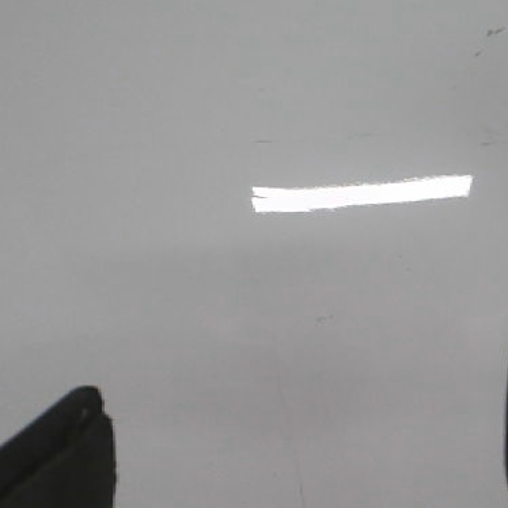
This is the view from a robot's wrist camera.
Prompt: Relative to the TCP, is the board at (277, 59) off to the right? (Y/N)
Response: N

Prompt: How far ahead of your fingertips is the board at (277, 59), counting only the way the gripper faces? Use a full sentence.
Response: The board at (277, 59) lies ahead of the gripper tips, along the gripper axis, by 10.9 in.

